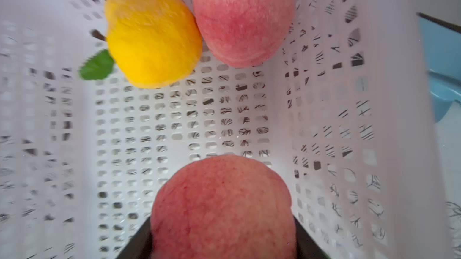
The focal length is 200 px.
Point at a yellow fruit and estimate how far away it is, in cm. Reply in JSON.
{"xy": [152, 34], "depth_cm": 12.9}
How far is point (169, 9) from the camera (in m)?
0.132
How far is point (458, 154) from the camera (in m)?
0.165
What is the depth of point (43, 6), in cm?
16.9
